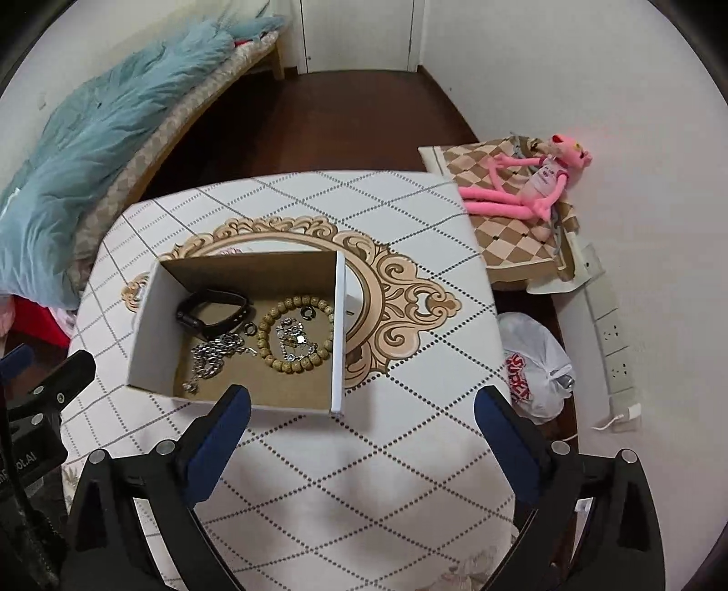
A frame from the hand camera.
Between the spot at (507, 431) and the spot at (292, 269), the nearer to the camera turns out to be the spot at (507, 431).
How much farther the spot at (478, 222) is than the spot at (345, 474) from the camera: 417mm.
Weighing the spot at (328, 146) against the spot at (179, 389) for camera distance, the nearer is the spot at (179, 389).
